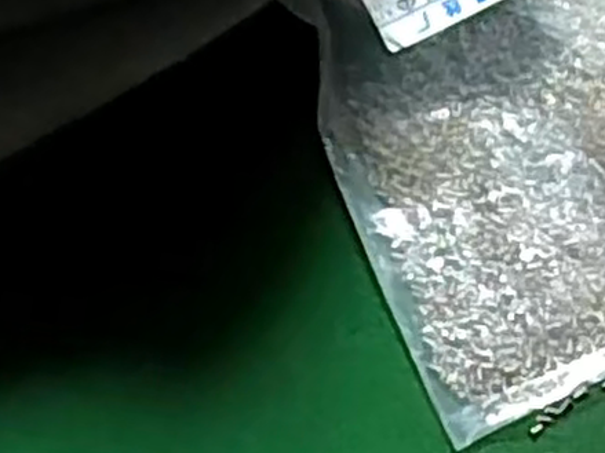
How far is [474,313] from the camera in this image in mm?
219

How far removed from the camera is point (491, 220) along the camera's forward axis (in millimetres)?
222

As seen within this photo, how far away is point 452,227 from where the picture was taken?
0.224 metres

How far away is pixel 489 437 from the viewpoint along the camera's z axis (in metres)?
0.215

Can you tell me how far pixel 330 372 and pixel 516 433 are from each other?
4.3cm

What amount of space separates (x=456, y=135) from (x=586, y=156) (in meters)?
0.030

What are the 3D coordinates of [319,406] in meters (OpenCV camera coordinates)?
(0.004, 0.040, 0.227)

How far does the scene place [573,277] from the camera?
21.7 cm

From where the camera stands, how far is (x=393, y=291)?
0.222 meters

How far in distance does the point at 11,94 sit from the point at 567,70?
0.118 metres

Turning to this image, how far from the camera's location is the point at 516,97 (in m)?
0.230

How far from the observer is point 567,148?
8.84 inches

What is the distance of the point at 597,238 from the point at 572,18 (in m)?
0.054

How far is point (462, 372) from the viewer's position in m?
0.218

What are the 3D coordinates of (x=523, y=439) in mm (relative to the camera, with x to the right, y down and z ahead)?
(47, 46, 214)

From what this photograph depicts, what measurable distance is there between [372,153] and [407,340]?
4.3cm

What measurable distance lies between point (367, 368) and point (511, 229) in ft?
0.145

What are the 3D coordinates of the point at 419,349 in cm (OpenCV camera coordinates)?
(2.6, 2.7, 22.0)
